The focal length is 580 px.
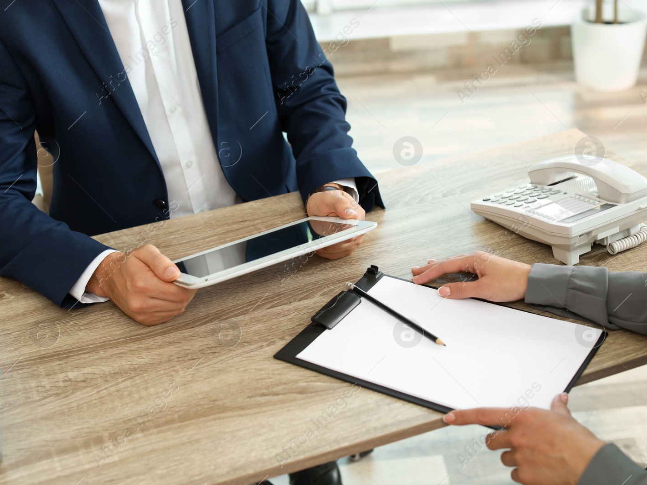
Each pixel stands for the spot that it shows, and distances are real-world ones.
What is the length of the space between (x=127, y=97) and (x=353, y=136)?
2599 millimetres

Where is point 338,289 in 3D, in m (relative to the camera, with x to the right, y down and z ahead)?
(0.03, 0.09, 1.10)

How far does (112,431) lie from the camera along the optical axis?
2.76 ft

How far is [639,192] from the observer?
1126 mm

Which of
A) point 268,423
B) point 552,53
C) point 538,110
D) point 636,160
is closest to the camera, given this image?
point 268,423

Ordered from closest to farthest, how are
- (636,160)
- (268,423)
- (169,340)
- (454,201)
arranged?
(268,423) → (169,340) → (454,201) → (636,160)

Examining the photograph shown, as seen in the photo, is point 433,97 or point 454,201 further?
point 433,97

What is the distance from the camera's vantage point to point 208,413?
853mm

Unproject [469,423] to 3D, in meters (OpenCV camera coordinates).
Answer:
(0.20, 0.25, 0.80)

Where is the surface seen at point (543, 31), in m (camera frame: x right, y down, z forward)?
(1.72, -1.65, 4.54)

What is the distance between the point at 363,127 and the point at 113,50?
271cm

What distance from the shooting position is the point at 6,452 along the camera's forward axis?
817 mm

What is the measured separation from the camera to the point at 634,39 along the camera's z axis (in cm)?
379

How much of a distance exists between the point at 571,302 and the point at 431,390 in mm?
313

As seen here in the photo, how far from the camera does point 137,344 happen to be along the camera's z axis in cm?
101

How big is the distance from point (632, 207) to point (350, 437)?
0.72m

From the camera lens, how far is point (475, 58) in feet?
15.2

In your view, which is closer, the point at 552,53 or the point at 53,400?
the point at 53,400

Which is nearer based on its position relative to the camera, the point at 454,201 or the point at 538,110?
the point at 454,201

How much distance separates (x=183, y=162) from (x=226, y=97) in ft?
0.70

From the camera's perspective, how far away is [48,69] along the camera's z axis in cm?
131

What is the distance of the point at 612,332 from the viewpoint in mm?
952

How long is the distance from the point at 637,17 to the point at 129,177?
3.78 m
